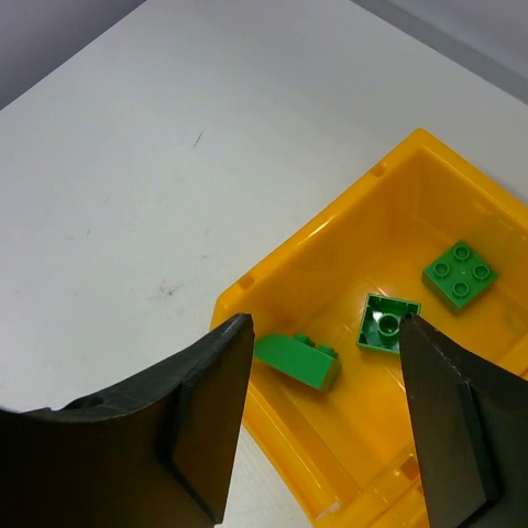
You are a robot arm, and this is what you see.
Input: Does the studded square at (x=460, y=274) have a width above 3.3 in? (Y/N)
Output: N.
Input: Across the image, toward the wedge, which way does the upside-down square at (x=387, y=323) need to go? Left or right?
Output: Left.
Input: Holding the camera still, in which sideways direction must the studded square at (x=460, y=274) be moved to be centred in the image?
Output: Left.
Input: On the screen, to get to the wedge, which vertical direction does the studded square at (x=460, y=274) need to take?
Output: Down.
